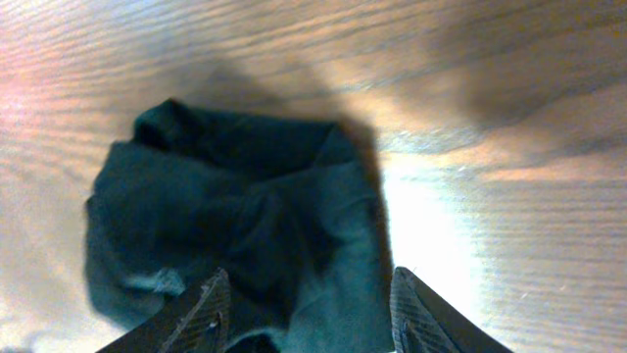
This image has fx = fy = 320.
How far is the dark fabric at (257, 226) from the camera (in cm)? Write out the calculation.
Actual size ≈ 14.9 cm
Edges: (88, 225), (374, 227)
Apparent size = √((374 - 88)² + (227 - 225)²) = 286 px
Distance = focal length · actual size / apparent size = 320 · 14.9 / 286 = 16.7 cm
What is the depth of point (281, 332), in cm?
15.8
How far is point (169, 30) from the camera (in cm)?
21.3
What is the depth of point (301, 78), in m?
0.178
